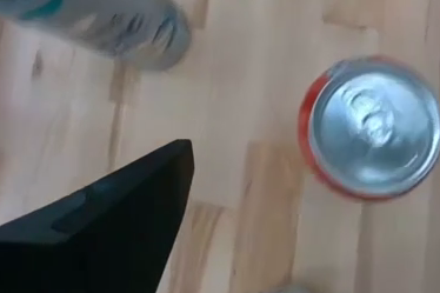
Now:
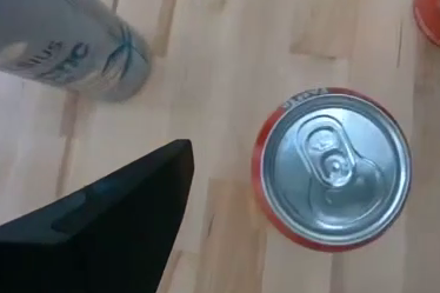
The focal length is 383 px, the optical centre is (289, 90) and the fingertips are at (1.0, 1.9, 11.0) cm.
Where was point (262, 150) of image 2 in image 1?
[310, 112]
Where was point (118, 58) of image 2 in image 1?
[165, 29]
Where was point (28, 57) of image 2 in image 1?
[95, 28]
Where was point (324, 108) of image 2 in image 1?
[365, 76]
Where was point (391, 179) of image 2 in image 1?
[425, 139]
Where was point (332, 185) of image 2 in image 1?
[373, 142]
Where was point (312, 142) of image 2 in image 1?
[356, 105]
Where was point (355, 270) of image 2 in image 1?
[384, 222]
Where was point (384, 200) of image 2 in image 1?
[419, 157]
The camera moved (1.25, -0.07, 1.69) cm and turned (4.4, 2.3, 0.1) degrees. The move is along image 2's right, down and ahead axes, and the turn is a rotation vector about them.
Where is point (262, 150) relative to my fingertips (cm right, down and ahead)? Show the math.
In image 1: (310, 112)
Lens distortion: small
With the camera's turn undone = (310, 112) rotated by (-4.4, -2.3, -0.1) degrees = (295, 142)
Shift in x = 295 - 262 = 33 px
Pixels from centre = 295 - 289 = 6 px
Depth = (focal length * move right - pixels from centre * move ahead) / shift = (383 * 1.25 - 6 * 1.69) / 33 = (478.75 - 10.14) / 33 = 468.61 / 33 = 14.2 cm
Right of the camera = (x - centre x) * depth / focal length = (262 - 289) * 14.2 / 383 = -1.0 cm
Down from the camera = (y - centre y) * depth / focal length = (150 - 90) * 14.2 / 383 = 2.2 cm
From the fingertips = (right, down, depth) - fingertips = (-1.0, 2.2, 14.2) - (1.0, 1.9, 11.0) = (-2.0, 0.3, 3.2) cm
Is that point where the fingertips would close? no
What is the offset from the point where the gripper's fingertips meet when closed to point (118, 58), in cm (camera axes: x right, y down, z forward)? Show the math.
In image 1: (165, 29)
Lens distortion: small
With the camera's turn undone = (165, 29) rotated by (-4.4, -2.3, -0.1) degrees = (149, 58)
Shift in x = 149 - 118 = 31 px
Pixels from centre = 149 - 289 = -140 px
Depth = (focal length * move right - pixels from centre * move ahead) / shift = (383 * 1.25 - (-140) * 1.69) / 31 = (478.75 - (-236.6)) / 31 = 715.35 / 31 = 23.1 cm
Right of the camera = (x - centre x) * depth / focal length = (118 - 289) * 23.1 / 383 = -10.3 cm
Down from the camera = (y - centre y) * depth / focal length = (58 - 90) * 23.1 / 383 = -1.9 cm
From the fingertips = (right, down, depth) - fingertips = (-10.3, -1.9, 23.1) - (1.0, 1.9, 11.0) = (-11.3, -3.8, 12.1) cm
Is that point where the fingertips would close? no
